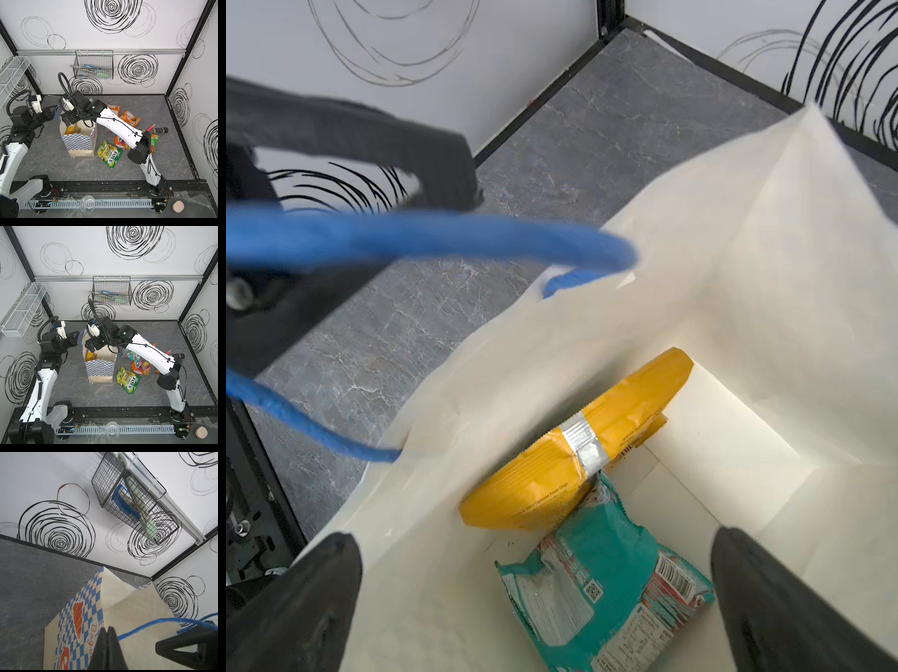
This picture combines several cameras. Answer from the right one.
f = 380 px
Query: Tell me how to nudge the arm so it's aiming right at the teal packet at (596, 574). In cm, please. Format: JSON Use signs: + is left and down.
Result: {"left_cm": -5.0, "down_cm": 19.2}
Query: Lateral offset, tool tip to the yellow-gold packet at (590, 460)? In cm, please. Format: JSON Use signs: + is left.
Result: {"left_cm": -3.5}
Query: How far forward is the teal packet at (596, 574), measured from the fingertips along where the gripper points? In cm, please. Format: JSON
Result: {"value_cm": 11.3}
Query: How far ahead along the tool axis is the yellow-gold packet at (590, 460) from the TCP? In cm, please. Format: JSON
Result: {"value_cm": 10.5}
